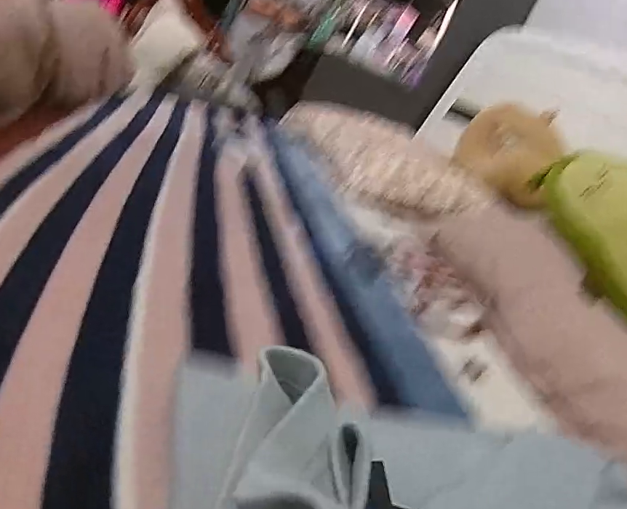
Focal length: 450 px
Am I right that pixel 615,318 is closer to the camera than pixel 481,449, or not? no
Pixel 513,402 is how far from the camera, in inches? ~14.5 inches
Depth comparison between pixel 10,437 and pixel 40,166: which is farther? pixel 40,166
